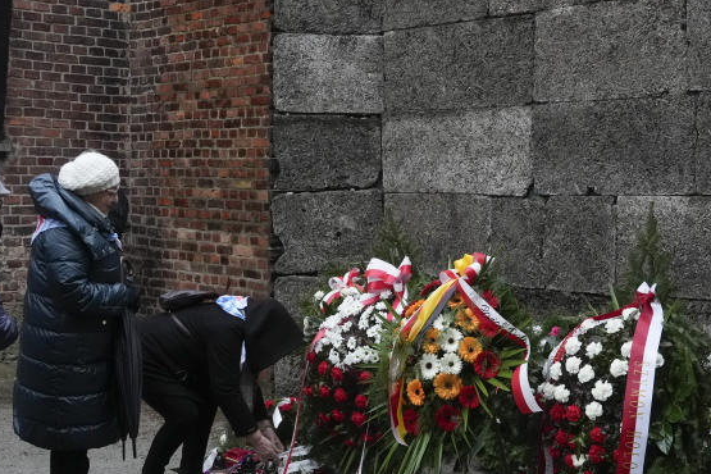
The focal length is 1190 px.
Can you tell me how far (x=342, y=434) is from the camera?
6.07 metres

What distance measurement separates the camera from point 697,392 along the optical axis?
499cm

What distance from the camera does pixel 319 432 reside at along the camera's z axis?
6127mm

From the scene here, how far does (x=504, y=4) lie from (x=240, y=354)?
2.73m

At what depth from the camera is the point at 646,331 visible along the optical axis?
5035 mm

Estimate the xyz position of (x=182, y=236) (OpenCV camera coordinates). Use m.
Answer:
(-1.56, -0.01, 10.69)

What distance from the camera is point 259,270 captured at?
9.88 m

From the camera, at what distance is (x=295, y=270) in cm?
798

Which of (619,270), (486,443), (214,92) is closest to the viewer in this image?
(486,443)

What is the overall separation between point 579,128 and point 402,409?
222cm

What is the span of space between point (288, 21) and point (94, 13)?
390 cm

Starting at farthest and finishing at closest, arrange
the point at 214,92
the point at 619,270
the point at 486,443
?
1. the point at 214,92
2. the point at 619,270
3. the point at 486,443

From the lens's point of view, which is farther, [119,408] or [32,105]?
[32,105]

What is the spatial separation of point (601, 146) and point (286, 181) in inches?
85.2

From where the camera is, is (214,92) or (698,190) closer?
(698,190)

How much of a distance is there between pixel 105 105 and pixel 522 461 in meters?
6.81

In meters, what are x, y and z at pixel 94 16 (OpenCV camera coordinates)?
(-2.44, -2.06, 11.13)

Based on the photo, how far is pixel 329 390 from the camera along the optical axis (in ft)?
19.5

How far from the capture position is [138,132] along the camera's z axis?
11222 millimetres

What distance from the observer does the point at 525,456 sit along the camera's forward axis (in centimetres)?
558

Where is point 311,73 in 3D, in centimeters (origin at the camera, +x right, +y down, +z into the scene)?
(-29, -107, 787)

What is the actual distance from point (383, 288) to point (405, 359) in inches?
28.9

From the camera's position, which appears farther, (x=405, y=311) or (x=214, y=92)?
(x=214, y=92)
